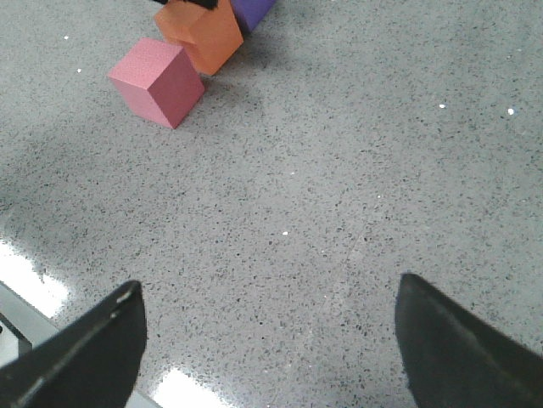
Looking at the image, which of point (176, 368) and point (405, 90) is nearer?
point (176, 368)

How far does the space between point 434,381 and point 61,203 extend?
412 millimetres

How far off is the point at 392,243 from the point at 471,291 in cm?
6.1

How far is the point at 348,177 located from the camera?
0.355m

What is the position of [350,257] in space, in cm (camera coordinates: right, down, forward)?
(6.2, 4.8, 31.8)

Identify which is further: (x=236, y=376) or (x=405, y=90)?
(x=405, y=90)

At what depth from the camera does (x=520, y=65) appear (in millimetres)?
371

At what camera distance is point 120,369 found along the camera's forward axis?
0.319ft

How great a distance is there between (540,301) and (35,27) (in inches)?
27.80

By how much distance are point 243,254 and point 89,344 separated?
260mm

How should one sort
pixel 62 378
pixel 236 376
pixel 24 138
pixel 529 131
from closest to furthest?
1. pixel 62 378
2. pixel 236 376
3. pixel 529 131
4. pixel 24 138

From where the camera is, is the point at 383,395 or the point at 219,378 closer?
the point at 383,395

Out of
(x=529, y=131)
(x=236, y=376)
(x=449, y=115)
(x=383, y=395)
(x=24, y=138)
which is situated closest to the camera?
(x=383, y=395)

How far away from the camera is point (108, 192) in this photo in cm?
41.5

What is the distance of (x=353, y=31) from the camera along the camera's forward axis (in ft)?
1.473

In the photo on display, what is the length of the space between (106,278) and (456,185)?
0.982 ft

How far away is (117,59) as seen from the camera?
1.737ft

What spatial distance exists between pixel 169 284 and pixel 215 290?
0.041 meters

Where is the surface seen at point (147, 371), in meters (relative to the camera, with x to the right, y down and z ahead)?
(-0.090, 0.131, 0.311)

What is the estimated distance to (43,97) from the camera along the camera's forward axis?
527 millimetres

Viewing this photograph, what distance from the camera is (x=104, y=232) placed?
0.390 meters

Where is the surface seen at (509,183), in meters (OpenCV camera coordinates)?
(0.181, -0.008, 0.317)

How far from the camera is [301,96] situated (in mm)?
418
